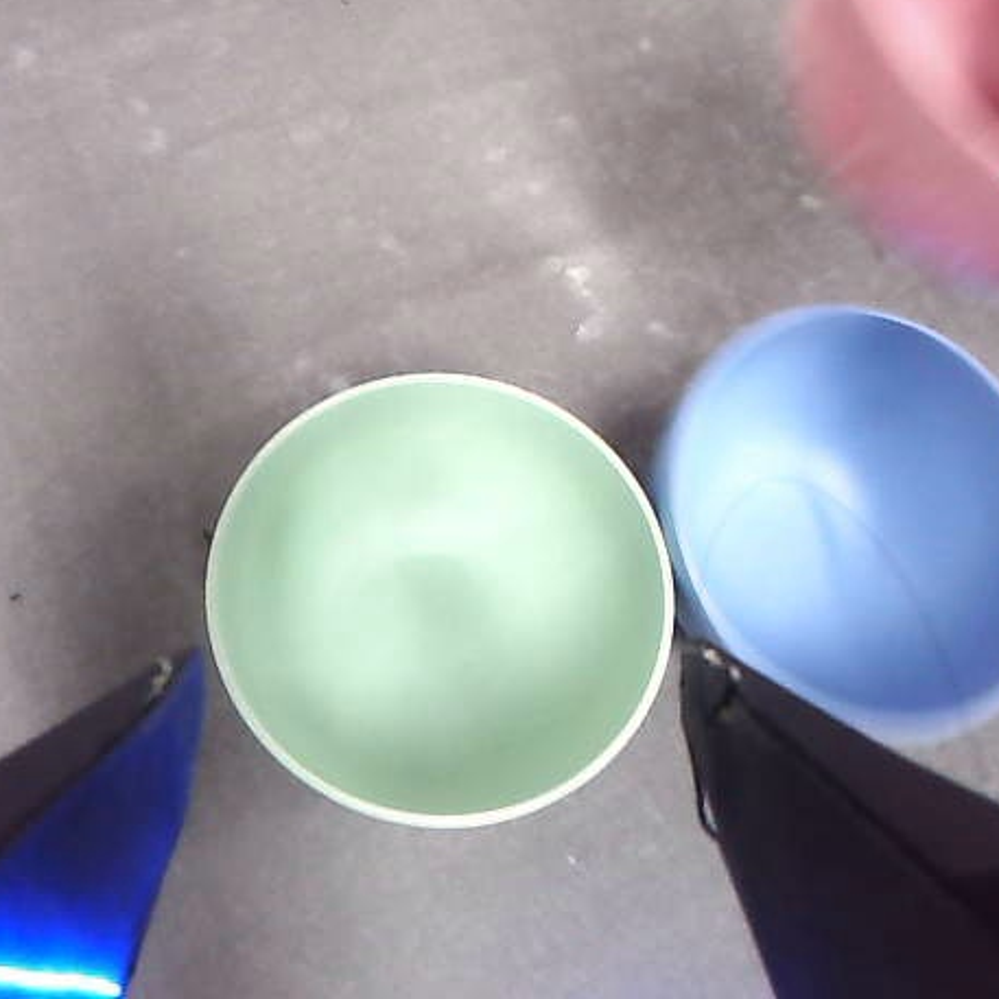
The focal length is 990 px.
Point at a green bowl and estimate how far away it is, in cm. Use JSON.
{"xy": [440, 593], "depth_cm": 39.1}
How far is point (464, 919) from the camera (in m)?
0.35
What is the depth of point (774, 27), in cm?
54.5
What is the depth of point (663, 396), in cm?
44.4
